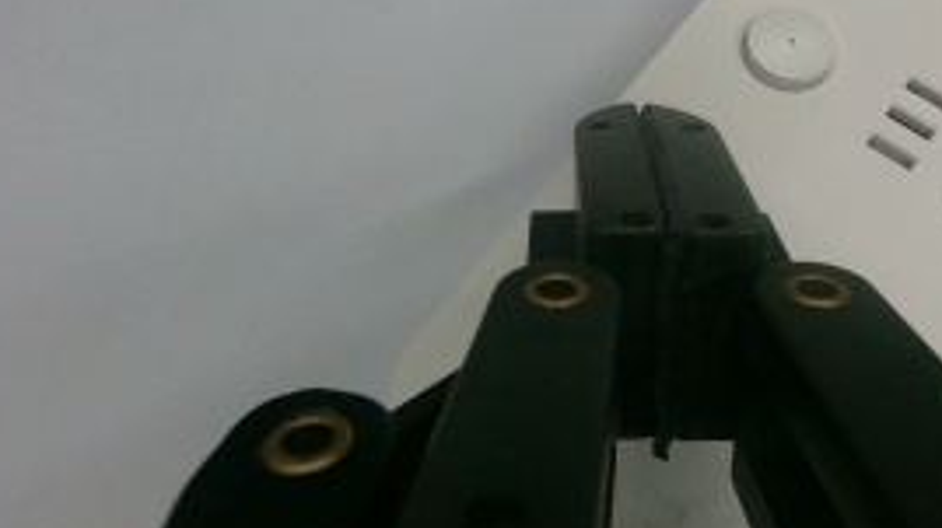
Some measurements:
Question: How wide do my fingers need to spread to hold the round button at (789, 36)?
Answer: 1.5 cm.

